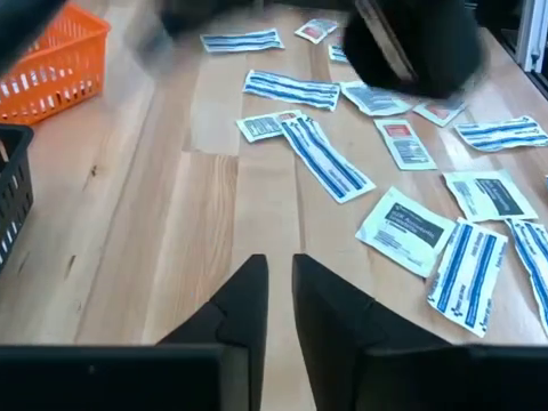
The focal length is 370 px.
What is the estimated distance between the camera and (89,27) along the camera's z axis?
11.29 inches

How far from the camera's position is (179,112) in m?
0.31

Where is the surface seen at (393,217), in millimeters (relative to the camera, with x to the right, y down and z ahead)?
(84, 9, 268)

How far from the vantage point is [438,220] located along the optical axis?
0.893 ft

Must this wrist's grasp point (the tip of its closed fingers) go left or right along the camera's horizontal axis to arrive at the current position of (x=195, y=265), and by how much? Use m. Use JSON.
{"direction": "left", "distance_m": 0.050}

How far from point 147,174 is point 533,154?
13.02 inches

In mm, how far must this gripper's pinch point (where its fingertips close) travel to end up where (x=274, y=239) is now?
133

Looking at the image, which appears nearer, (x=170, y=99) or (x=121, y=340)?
(x=121, y=340)

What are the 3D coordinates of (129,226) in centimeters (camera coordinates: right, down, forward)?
(-9.3, 1.4, 23.2)

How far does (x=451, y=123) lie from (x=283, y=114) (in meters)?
0.16

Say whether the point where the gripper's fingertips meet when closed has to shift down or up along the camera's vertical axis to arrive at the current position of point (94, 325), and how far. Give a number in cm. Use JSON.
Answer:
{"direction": "down", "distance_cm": 4.4}

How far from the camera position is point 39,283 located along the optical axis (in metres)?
0.20

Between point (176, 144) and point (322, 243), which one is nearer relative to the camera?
point (322, 243)

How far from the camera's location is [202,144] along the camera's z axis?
29.1cm

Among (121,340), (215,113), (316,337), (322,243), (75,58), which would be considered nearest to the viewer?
(316,337)

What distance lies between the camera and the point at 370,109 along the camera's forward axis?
0.35m

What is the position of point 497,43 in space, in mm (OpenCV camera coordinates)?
(282, -205, 487)

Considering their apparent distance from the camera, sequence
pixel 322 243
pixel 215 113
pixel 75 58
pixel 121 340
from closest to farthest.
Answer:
pixel 121 340
pixel 322 243
pixel 75 58
pixel 215 113

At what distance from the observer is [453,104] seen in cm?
37.9

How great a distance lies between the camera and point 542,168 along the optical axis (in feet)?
1.08

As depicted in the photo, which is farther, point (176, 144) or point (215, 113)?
point (215, 113)

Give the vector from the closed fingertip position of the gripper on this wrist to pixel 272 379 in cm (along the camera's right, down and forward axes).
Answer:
(-0.3, 6.8, 7.6)

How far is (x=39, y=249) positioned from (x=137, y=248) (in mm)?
58

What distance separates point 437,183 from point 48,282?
0.28 metres

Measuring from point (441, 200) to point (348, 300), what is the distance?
0.24 meters

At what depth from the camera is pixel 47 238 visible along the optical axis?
0.716ft
